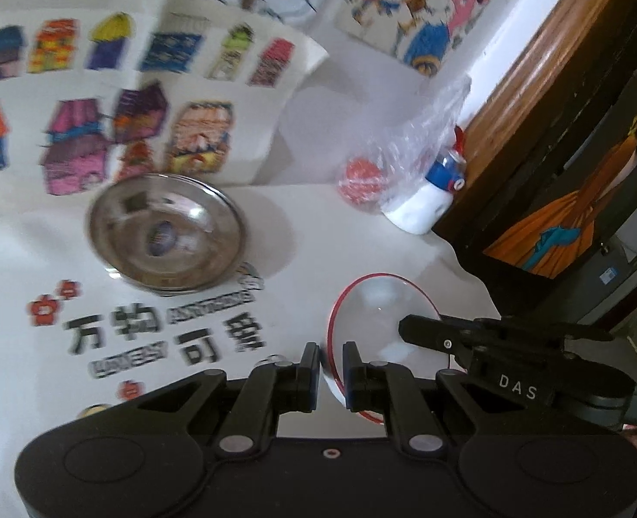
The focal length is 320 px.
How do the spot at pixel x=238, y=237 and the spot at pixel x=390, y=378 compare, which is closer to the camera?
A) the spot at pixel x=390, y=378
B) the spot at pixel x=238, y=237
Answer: A)
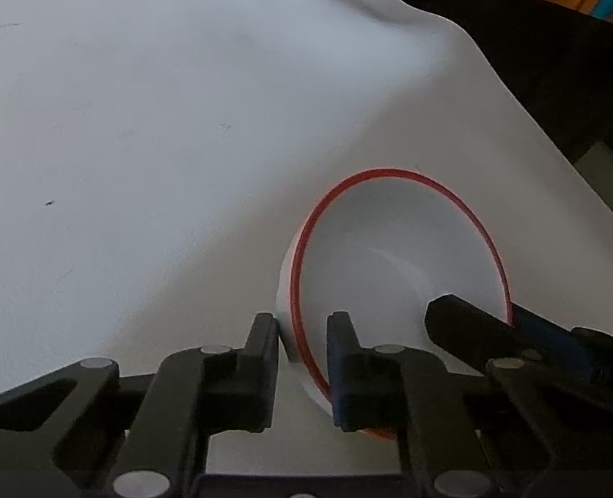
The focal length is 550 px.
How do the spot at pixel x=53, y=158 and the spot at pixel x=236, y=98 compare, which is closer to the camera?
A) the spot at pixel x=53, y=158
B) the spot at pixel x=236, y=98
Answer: A)
